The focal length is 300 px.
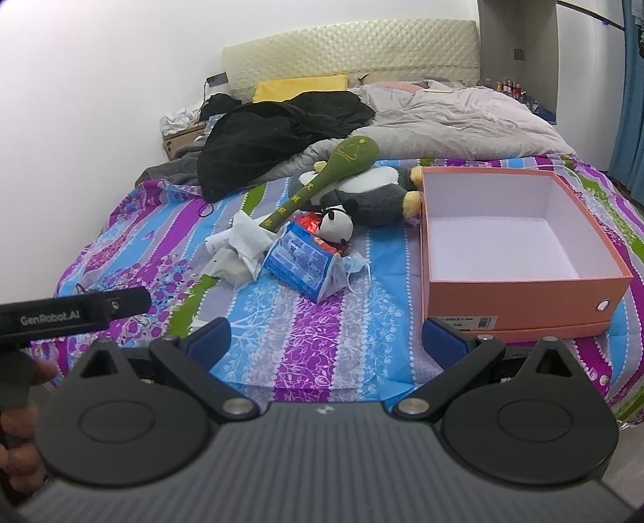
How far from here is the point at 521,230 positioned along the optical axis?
1.740 ft

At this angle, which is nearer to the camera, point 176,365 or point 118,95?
point 176,365

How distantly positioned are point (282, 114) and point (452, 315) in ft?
2.491

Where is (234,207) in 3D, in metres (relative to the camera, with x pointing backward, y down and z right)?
(-0.763, -0.109, -0.247)

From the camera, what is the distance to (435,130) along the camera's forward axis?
798mm

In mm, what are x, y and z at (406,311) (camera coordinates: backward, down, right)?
(-421, 93, 115)

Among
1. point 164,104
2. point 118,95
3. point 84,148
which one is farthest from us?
point 164,104

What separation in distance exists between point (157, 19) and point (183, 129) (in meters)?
0.938

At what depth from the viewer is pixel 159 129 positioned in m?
1.710

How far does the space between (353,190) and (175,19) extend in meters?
2.272

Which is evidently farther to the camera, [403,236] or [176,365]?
[403,236]

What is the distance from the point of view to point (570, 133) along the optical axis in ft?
4.684

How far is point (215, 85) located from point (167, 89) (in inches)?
15.24

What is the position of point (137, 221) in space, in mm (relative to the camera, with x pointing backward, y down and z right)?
(-845, -91, -628)

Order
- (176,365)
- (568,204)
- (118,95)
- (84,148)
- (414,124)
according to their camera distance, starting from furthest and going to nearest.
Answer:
(118,95) > (84,148) > (414,124) > (568,204) > (176,365)

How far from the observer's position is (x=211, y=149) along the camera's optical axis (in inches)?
33.56

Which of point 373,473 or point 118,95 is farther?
point 118,95

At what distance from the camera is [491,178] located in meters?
0.538

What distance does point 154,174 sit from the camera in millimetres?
1043

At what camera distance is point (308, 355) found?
395 millimetres

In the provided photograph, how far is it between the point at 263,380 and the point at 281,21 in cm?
218.5

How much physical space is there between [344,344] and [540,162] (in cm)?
81.6

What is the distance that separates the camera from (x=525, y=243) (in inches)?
19.64
